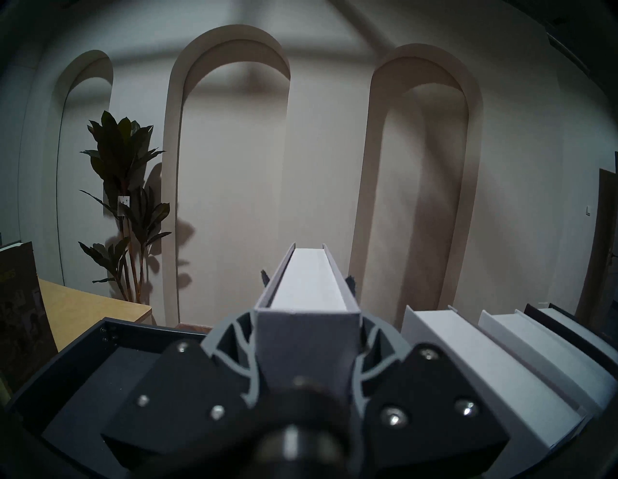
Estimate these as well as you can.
Taking depth into account, what's the distance between point (166, 332) and point (339, 153)?
Approximately 1.32 metres.
Depth check: which is nearer the camera, point (149, 252) or point (110, 193)?
Point (110, 193).
Tell me the distance between the camera and point (450, 119).
Approximately 1.53 metres.
How far is point (110, 193) away from point (450, 119)?
Approximately 2.29 metres.
camera to point (166, 332) distance pls
Approximately 0.38 metres.
